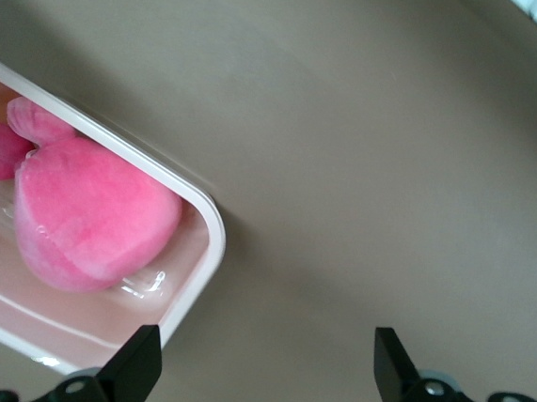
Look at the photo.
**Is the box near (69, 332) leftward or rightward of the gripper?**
left

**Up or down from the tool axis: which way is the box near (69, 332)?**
down

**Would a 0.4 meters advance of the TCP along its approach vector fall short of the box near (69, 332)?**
no

